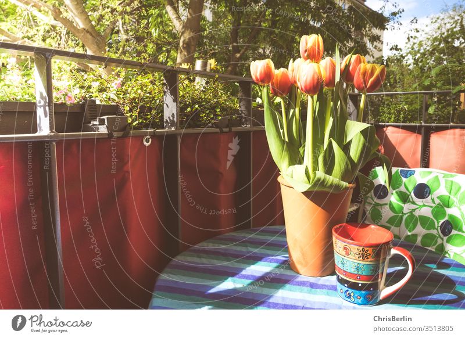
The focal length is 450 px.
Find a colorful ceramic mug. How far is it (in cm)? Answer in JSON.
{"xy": [365, 262], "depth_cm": 62.5}
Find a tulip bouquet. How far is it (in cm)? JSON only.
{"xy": [325, 121], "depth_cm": 72.9}
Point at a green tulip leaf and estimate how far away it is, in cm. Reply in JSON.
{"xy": [272, 129], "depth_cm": 75.3}
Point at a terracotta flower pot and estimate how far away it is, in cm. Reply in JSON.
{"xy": [313, 227], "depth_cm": 70.6}
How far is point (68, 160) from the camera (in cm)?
77.5
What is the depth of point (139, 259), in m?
0.950
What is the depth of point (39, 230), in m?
0.755
